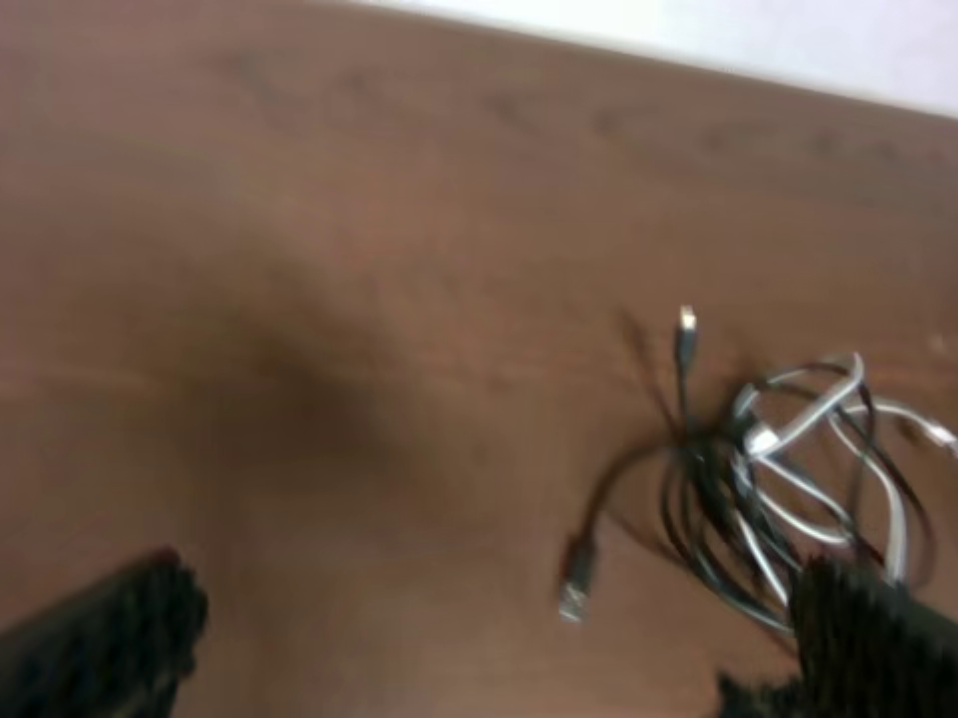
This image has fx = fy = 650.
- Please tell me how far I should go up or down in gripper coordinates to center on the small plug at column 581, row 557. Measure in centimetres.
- 17.4 cm down
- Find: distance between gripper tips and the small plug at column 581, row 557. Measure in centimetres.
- ~26.3 cm
